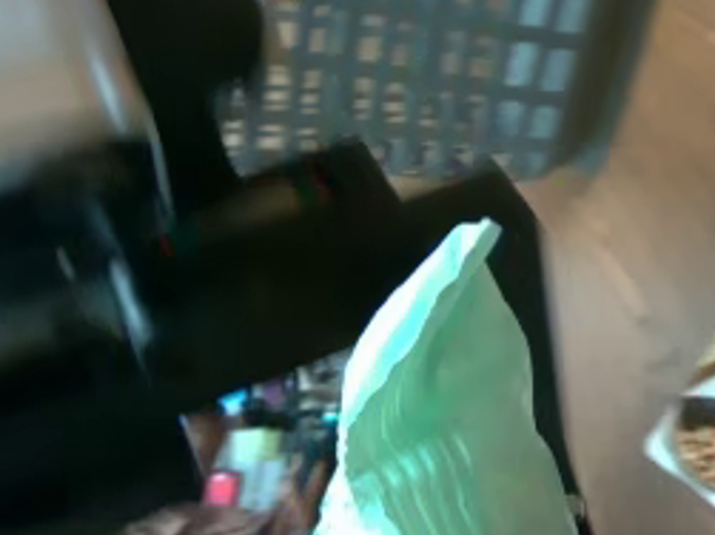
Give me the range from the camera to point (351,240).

The camera sees point (351,240) at a depth of 15.4 cm.

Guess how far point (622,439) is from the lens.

The z-distance from the camera to point (622,439) is 49.9 cm.

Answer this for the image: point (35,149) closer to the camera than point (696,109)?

yes

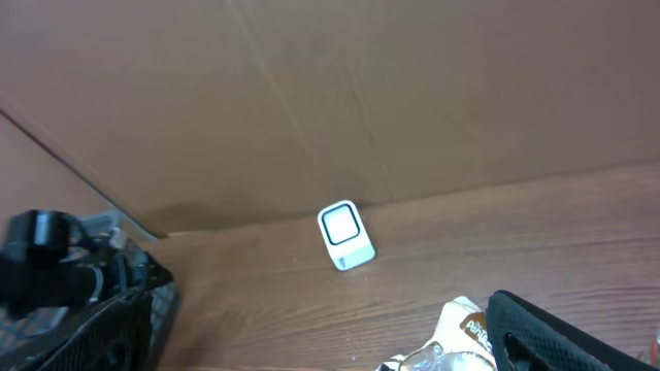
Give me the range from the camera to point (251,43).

The camera sees point (251,43) at a depth of 57.0 cm.

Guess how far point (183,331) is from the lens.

The z-distance from the camera to point (183,331) is 79.6 cm.

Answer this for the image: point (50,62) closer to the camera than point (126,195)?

yes

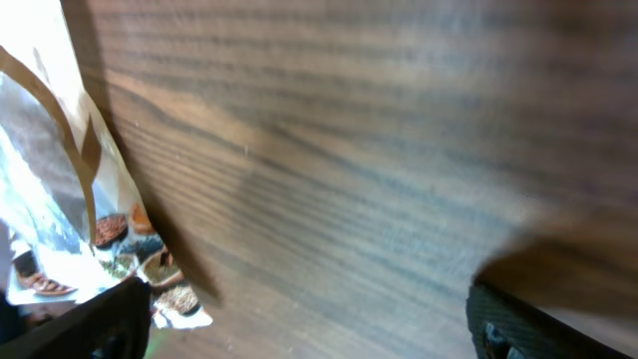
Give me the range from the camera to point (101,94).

The camera sees point (101,94) at a depth of 13.8 cm.

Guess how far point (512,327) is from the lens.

The z-distance from the camera to point (512,327) is 7.4 cm.

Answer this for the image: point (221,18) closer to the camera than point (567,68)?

no

